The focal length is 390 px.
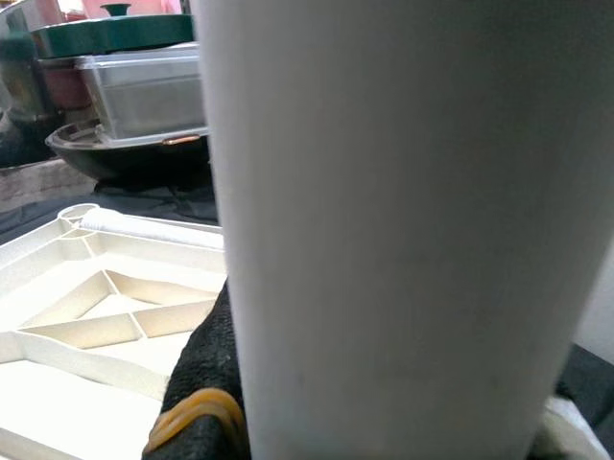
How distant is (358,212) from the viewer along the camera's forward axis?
0.047 metres

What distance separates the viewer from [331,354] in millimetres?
56

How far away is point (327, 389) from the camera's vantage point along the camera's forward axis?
2.25 inches

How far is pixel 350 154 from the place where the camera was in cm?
4.5

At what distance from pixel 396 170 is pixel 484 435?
0.041 m

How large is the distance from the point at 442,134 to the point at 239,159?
0.032m

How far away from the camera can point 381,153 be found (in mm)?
44

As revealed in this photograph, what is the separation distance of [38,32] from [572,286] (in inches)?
34.31

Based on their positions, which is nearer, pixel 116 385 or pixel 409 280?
pixel 409 280

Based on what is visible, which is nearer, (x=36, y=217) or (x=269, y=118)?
(x=269, y=118)

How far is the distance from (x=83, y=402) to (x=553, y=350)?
1.009ft

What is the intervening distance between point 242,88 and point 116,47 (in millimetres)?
719

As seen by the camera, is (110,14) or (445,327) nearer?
(445,327)

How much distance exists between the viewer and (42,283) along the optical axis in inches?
15.99

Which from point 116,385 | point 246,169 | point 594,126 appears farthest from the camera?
point 116,385

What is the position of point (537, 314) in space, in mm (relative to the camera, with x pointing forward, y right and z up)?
(52, 30, -12)

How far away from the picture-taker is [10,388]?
28.2 cm

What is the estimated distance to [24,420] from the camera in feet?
0.844

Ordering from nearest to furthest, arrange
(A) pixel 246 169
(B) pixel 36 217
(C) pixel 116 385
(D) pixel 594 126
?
(D) pixel 594 126
(A) pixel 246 169
(C) pixel 116 385
(B) pixel 36 217

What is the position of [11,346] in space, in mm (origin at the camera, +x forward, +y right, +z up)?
(316, -244, -99)

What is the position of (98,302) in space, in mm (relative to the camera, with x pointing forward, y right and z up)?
(377, -207, -75)

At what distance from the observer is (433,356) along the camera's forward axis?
5.1cm

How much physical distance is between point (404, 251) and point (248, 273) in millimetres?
28
